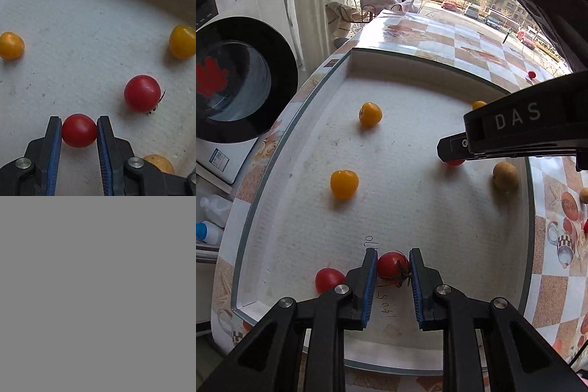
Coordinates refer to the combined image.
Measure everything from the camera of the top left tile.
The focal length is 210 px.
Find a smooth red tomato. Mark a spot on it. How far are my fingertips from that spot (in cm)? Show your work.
Where the fingertips would meet: at (79, 128), depth ≈ 12.9 cm
Smooth red tomato: at (79, 130), depth ≈ 11.8 cm
Ahead = object depth - fingertip depth = 11.8 - 12.9 = -1.1 cm
Right of the fingertips ≈ 0.0 cm
Down from the fingertips ≈ -0.2 cm
Total distance = √(ahead² + right² + down²) = √((-1.1)² + 0.0² + (-0.2)²) = 1.1 cm
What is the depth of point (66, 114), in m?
0.146
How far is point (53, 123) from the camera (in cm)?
11.0
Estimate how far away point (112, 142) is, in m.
0.093
